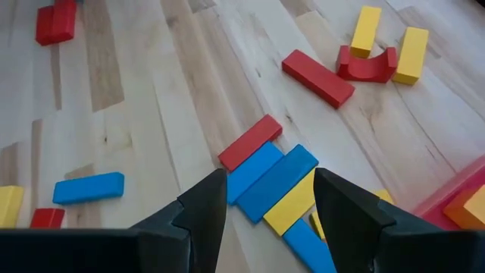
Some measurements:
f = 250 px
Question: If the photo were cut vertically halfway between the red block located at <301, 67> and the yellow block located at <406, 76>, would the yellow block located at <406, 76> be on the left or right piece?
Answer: right

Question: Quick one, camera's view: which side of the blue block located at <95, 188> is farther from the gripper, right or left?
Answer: left

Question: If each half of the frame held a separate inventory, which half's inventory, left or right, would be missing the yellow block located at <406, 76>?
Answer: left

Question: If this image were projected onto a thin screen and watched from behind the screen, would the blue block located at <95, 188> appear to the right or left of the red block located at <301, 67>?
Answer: right

